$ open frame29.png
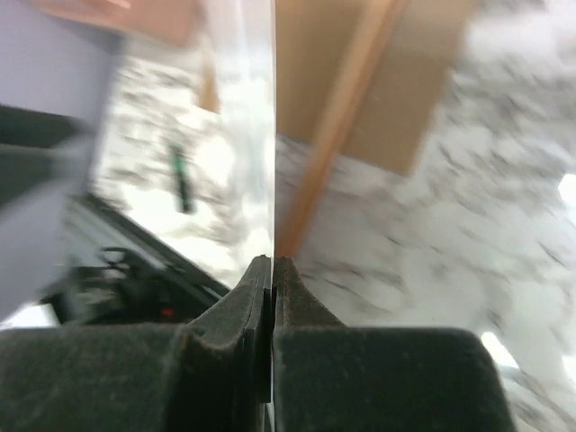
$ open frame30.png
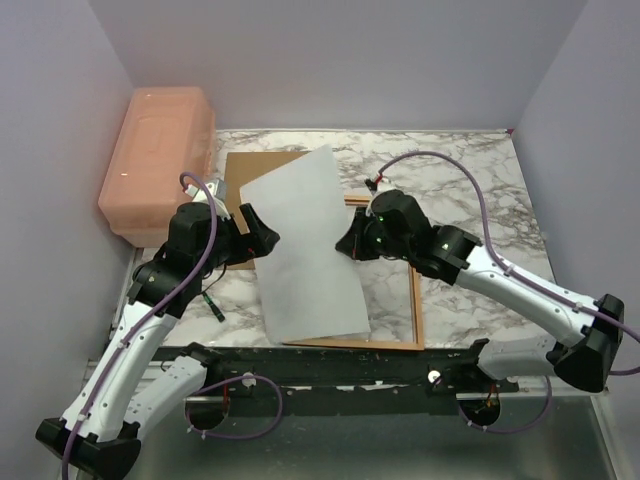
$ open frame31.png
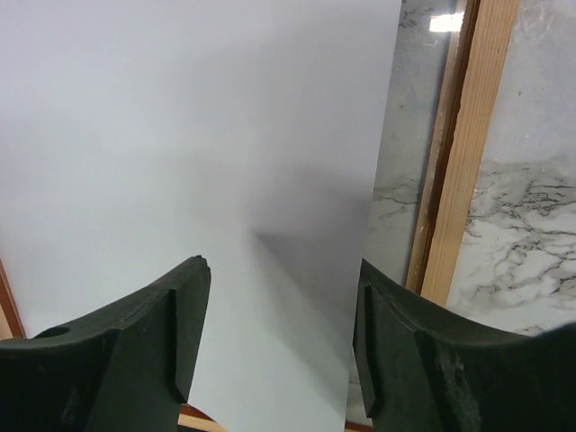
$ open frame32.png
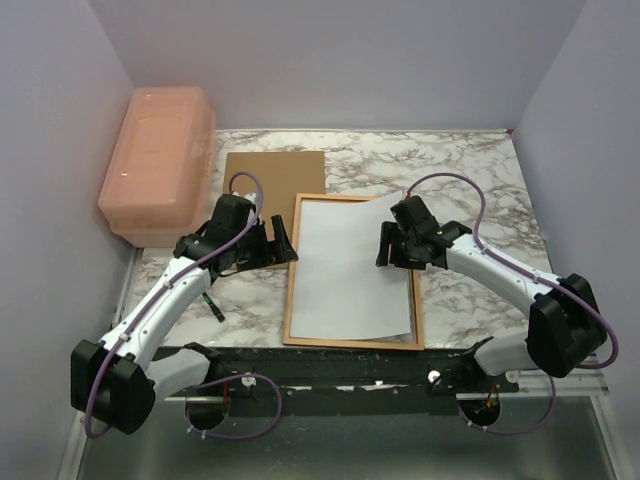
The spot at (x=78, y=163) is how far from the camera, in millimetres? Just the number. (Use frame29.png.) 639
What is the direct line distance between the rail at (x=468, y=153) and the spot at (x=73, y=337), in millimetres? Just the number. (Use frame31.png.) 166
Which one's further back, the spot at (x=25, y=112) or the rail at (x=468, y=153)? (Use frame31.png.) spot at (x=25, y=112)
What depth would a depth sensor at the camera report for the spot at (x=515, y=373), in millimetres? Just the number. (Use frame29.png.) 298
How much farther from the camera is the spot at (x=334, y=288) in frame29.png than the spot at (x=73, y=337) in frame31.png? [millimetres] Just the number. 316
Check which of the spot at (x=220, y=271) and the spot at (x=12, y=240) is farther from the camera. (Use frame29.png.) spot at (x=12, y=240)
